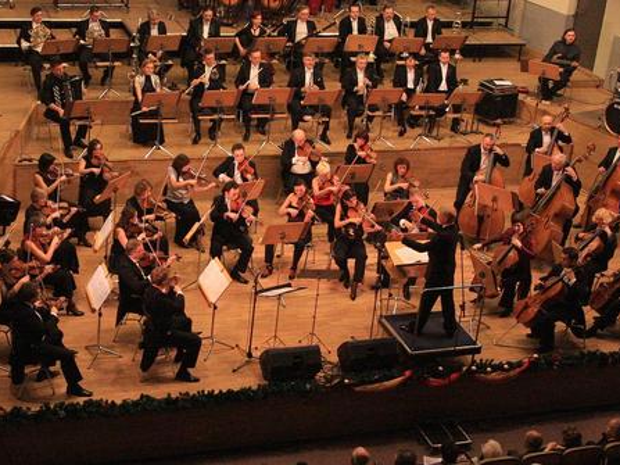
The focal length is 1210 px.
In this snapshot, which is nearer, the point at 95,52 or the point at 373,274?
the point at 373,274

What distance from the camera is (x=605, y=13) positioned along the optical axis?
1954 centimetres

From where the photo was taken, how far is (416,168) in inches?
660

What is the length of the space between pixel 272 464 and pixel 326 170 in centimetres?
389

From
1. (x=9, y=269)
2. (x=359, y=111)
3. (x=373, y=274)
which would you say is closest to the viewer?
(x=9, y=269)

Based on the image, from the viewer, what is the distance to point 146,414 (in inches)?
435

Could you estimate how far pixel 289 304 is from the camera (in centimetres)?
1338

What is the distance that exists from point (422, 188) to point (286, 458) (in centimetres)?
622

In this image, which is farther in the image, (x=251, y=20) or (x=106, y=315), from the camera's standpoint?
(x=251, y=20)

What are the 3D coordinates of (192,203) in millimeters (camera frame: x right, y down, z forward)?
(-1407, -348, 14372)

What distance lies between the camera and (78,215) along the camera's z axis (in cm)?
1395

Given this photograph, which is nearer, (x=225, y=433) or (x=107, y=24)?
(x=225, y=433)

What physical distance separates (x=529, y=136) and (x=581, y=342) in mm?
4727

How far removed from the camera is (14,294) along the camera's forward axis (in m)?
10.8

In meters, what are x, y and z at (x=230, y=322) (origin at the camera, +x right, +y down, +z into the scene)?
(-0.84, 0.96, 12.85)

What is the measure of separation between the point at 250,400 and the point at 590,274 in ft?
13.5

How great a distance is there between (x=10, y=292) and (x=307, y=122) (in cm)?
727

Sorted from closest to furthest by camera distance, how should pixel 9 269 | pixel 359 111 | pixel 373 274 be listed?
pixel 9 269 < pixel 373 274 < pixel 359 111

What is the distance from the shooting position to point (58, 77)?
15.3 meters

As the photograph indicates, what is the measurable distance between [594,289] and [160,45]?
688cm

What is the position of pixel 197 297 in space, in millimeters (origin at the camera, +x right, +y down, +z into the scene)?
(-1248, 724, 13375)

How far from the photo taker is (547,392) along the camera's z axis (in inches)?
496

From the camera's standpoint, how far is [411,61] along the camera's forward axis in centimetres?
1710
